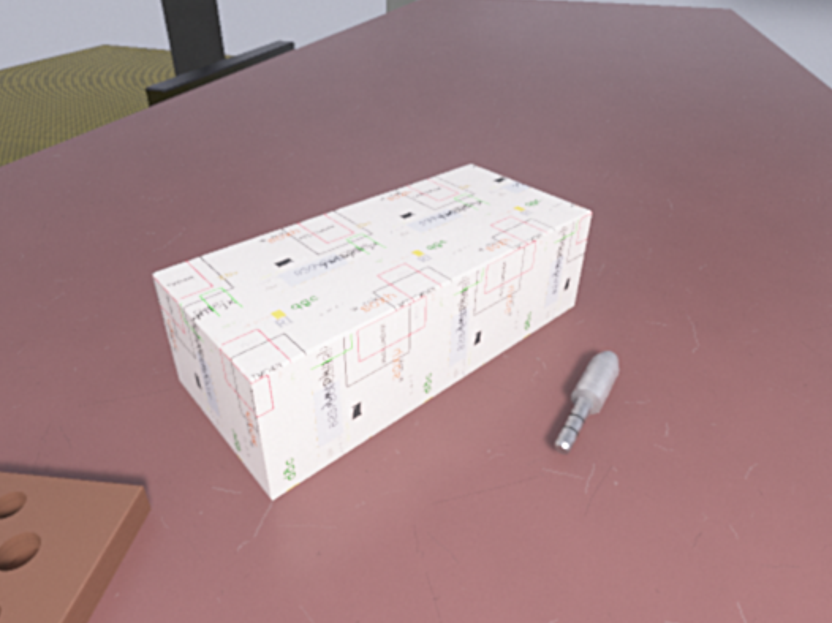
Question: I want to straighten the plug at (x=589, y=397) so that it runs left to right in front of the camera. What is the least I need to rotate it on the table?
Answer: 58°

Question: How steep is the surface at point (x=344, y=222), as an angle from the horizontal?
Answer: 0°

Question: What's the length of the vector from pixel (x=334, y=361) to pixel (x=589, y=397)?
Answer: 4.3 inches

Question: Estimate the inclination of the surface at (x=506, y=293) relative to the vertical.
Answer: 0°

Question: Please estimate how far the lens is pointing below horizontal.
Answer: 36°

